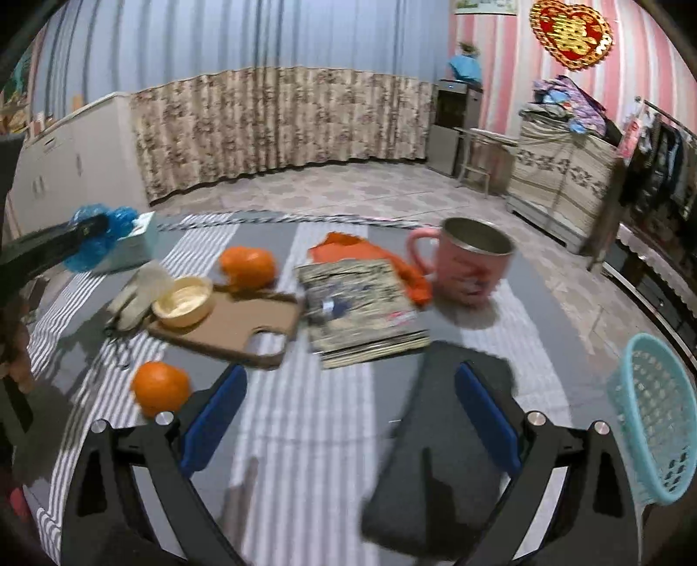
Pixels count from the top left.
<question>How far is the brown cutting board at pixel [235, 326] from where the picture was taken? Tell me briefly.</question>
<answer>Its depth is about 21.9 cm.</answer>
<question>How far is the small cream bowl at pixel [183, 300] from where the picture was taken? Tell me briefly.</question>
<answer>Its depth is about 22.8 cm.</answer>
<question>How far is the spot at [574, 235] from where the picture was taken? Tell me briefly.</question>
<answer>Its depth is about 139.4 cm.</answer>
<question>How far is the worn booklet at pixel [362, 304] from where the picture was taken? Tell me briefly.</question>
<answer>Its depth is about 23.8 cm.</answer>
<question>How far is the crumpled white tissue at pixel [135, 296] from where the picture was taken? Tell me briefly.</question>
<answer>Its depth is about 20.5 cm.</answer>
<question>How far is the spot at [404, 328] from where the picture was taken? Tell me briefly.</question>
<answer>Its depth is about 21.7 cm.</answer>
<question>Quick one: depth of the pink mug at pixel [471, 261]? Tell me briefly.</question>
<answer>It's 21.7 cm away.</answer>
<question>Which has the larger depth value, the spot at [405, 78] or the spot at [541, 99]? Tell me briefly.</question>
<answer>The farther one is the spot at [405, 78].</answer>
